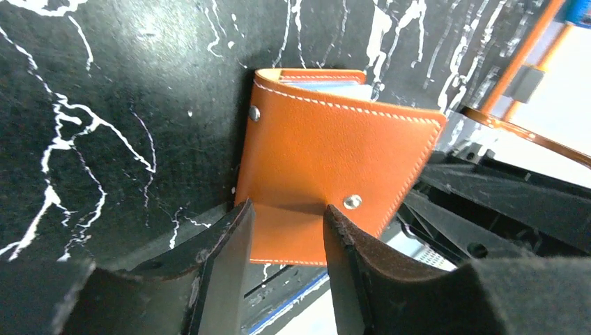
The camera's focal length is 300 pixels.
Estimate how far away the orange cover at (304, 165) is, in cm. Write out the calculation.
Actual size ≈ 8.1 cm
Edges: (242, 156), (412, 183)
Size in the image = √((412 − 242)² + (183 − 156)²) = 172 px
Distance from the camera = focal length × actual size / size in the image = 300 × 8.1 / 172 = 14.1 cm
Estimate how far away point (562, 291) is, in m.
0.03
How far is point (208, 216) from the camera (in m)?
0.15
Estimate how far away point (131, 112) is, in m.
0.10
